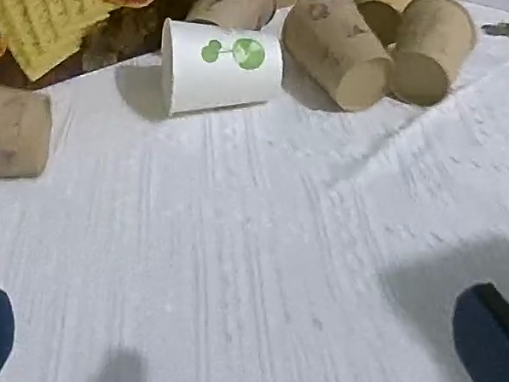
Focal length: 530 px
- Sweeping your eyes across this photo in one direction, from which side, right or left, should you start so that the cartoon cup at (211, 68) is seen before the brown cup at (329, 37)?
(A) right
(B) left
- (B)
- Hauling the brown cup at (329, 37) over to the cartoon cup at (211, 68), which side of the brown cup at (329, 37) is the leading side, right or left?
(A) right
(B) left
- (B)
